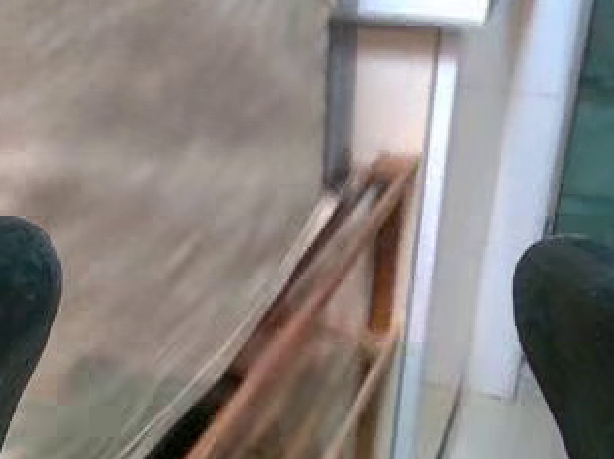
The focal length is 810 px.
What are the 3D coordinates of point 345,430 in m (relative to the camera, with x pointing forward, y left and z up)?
(0.712, -0.031, -0.172)

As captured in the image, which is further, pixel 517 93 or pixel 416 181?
pixel 517 93

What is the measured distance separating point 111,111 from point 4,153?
1.89 inches

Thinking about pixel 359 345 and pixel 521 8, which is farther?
pixel 521 8

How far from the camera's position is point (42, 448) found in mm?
263

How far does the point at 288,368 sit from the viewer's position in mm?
478

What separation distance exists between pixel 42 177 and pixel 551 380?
180 millimetres

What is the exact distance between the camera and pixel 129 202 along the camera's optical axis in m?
0.28

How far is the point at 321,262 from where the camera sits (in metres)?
0.57

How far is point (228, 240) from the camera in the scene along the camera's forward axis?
36.7 centimetres

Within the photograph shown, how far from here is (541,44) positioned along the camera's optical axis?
3.733 ft

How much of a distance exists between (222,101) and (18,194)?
0.416 feet

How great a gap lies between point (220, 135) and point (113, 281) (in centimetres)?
9.1

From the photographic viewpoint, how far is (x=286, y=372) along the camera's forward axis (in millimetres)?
475

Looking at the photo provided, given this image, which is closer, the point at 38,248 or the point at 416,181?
the point at 38,248

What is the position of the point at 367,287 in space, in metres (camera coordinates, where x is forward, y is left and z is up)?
(0.788, -0.056, -0.055)

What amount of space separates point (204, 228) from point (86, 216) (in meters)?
0.09

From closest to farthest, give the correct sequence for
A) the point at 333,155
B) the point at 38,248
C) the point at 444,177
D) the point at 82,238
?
the point at 38,248
the point at 82,238
the point at 333,155
the point at 444,177

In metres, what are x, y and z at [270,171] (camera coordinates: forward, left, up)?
(0.408, 0.019, 0.030)

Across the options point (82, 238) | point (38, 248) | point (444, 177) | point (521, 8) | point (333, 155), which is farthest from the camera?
point (521, 8)

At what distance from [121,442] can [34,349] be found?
0.22 meters

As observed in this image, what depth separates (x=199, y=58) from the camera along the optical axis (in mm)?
314

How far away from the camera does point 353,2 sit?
1.797ft
